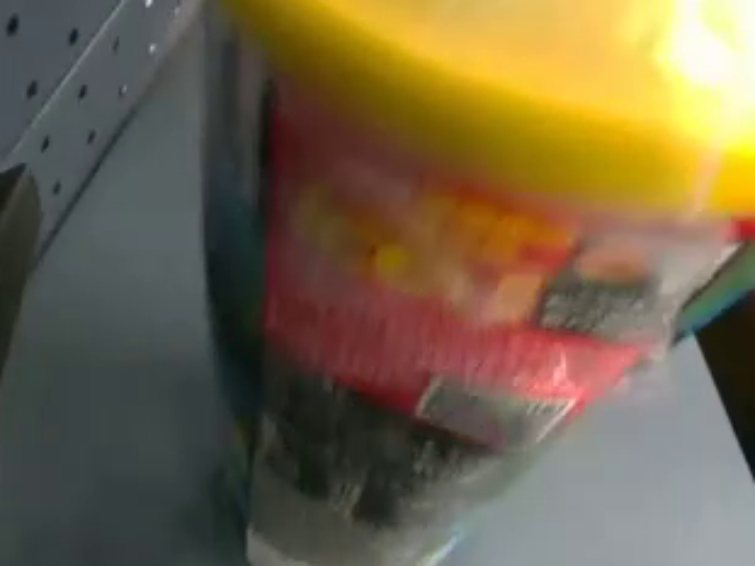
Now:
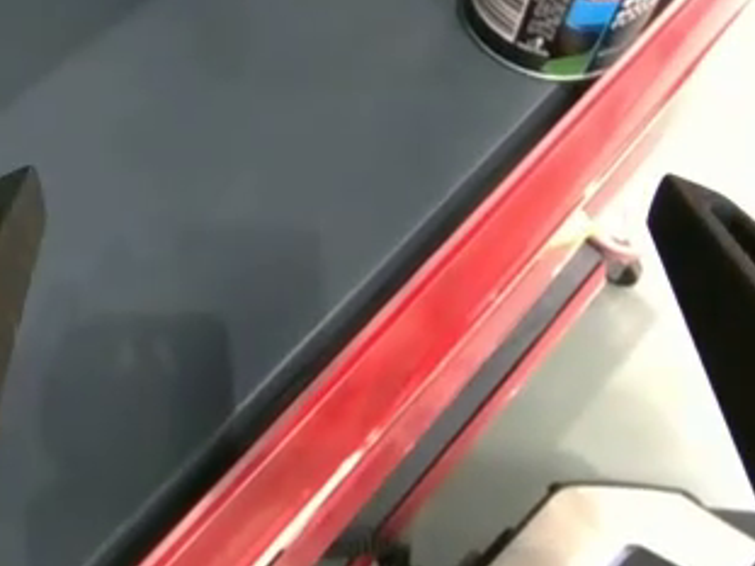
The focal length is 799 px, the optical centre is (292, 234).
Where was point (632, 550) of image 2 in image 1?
out of view
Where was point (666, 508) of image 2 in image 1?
out of view
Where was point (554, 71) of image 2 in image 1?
out of view
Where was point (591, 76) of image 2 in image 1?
out of view
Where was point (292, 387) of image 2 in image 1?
out of view
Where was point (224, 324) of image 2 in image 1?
out of view
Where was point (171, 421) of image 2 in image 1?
out of view
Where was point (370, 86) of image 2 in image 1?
out of view
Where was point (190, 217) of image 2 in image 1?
out of view
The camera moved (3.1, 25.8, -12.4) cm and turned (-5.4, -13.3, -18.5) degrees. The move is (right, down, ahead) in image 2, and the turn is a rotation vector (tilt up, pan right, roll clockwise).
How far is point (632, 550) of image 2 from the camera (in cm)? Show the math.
Match in image 1: out of view, so can't triangulate
Depth ≈ 88.0 cm
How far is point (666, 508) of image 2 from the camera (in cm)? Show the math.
Match in image 1: out of view, so can't triangulate
Depth ≈ 89.9 cm
